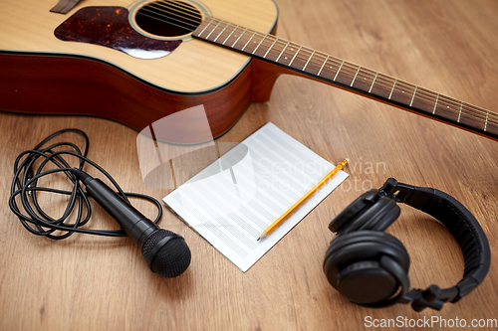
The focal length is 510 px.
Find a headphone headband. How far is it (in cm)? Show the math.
Position in the image: (459, 232)
Edges: (424, 187), (465, 294)
Apparent size = sqrt((465 - 424)**2 + (294 - 187)**2) = 115 px
True size ~ 14.8 cm
Distance = focal length * true size / apparent size = 510 * 14.8 / 115 = 65.6 cm
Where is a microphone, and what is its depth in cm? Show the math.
Position in the image: (141, 230)
Edges: (74, 168), (184, 270)
Apparent size = sqrt((184 - 74)**2 + (270 - 168)**2) = 150 px
True size ~ 19.1 cm
Distance = focal length * true size / apparent size = 510 * 19.1 / 150 = 64.9 cm
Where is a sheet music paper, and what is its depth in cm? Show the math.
Position in the image: (253, 193)
Edges: (191, 227), (321, 157)
Apparent size = sqrt((321 - 191)**2 + (227 - 157)**2) = 148 px
True size ~ 21.7 cm
Distance = focal length * true size / apparent size = 510 * 21.7 / 148 = 74.8 cm
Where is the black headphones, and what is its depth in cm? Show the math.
Position in the image: (387, 257)
Edges: (326, 255), (487, 240)
Apparent size = sqrt((487 - 326)**2 + (255 - 240)**2) = 162 px
True size ~ 18.6 cm
Distance = focal length * true size / apparent size = 510 * 18.6 / 162 = 58.6 cm
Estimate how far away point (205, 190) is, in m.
0.755
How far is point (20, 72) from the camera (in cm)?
77.4
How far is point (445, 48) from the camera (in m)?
0.944
